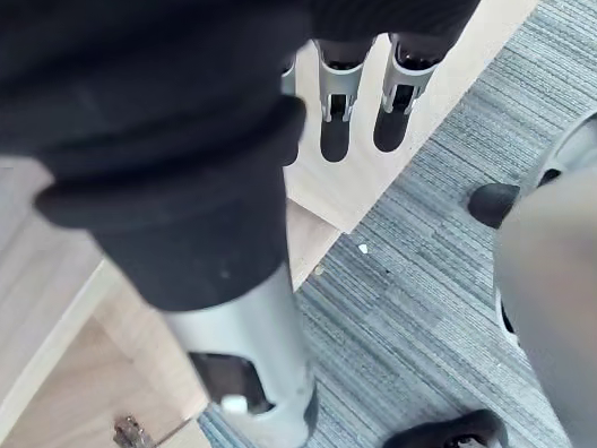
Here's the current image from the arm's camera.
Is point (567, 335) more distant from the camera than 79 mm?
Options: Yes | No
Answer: Yes
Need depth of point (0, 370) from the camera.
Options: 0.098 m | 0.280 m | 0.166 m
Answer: 0.166 m
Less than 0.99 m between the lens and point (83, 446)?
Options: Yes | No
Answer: Yes
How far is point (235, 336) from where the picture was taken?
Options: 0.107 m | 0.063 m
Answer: 0.063 m
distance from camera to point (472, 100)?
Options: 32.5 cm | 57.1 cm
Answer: 57.1 cm
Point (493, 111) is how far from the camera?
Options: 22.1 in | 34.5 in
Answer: 22.1 in
